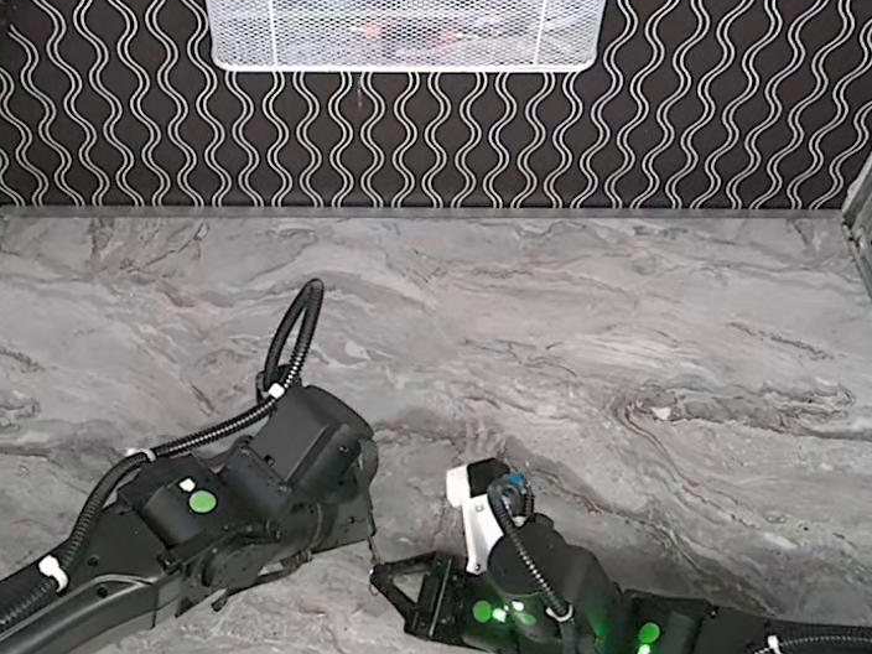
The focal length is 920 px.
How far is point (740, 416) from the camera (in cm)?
103.0
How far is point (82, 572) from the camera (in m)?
0.50
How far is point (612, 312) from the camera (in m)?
1.12
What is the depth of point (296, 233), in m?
1.20
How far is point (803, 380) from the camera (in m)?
1.06
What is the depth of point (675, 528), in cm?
95.1
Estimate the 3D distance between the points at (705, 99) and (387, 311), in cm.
46.9
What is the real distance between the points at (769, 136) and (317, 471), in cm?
84.8
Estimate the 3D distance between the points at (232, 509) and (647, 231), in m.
0.82
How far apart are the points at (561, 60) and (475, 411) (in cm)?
38.7
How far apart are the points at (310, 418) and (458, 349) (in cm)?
51.8
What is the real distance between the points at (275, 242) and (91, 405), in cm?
31.4
